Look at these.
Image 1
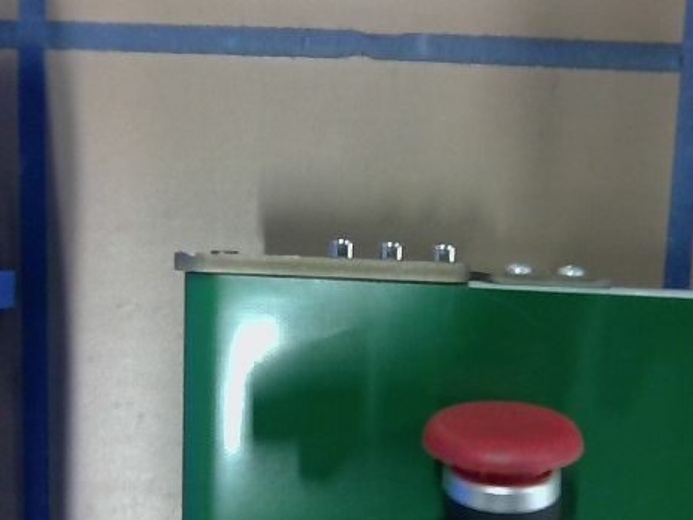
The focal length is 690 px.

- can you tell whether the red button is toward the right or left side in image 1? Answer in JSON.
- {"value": "right"}
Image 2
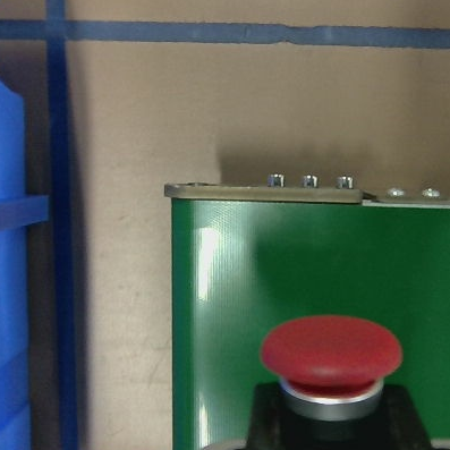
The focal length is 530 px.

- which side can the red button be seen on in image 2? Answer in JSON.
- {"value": "right"}
